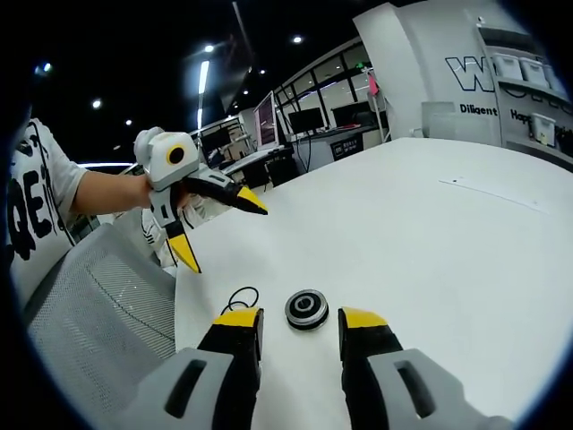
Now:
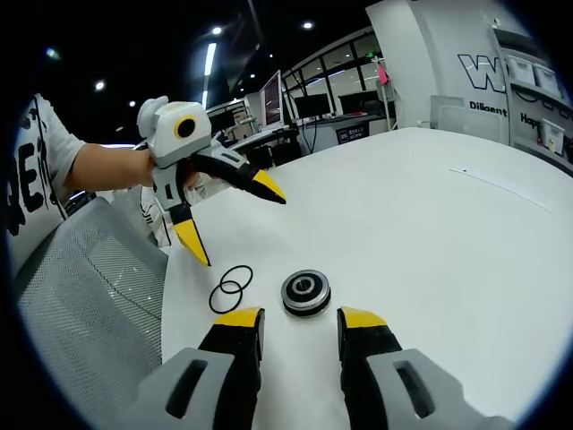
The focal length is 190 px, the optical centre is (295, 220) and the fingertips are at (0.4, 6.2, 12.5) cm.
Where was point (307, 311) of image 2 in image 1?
[308, 325]
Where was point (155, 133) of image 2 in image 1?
[150, 160]
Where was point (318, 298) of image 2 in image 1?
[317, 314]
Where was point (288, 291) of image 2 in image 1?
[291, 309]
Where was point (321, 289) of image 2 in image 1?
[320, 306]
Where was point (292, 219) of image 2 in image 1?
[290, 239]
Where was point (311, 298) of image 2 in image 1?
[311, 314]
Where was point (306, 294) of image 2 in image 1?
[307, 311]
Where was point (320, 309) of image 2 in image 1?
[320, 323]
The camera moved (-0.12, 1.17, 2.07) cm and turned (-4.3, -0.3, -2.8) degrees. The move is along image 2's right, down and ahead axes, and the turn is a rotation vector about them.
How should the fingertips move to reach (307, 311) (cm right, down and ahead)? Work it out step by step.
Same point in image 1: (308, 325)
Lens distortion: too large to triangulate
Depth by eye: about 13.9 cm
Right of the camera: about 0.9 cm
Down from the camera: about 7.3 cm
Offset = (right, down, depth) - fingertips = (0.9, 7.3, 13.9) - (0.4, 6.2, 12.5) = (0.5, 1.1, 1.4) cm
Would closing now pinch that exact spot? maybe
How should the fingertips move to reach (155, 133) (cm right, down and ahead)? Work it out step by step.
Same point in image 1: (150, 160)
Lens distortion: too large to triangulate
Depth by eye: about 14.6 cm
Right of the camera: about -15.1 cm
Down from the camera: about -9.4 cm
Offset = (right, down, depth) - fingertips = (-15.1, -9.4, 14.6) - (0.4, 6.2, 12.5) = (-15.5, -15.6, 2.1) cm
Would closing now pinch that exact spot? no
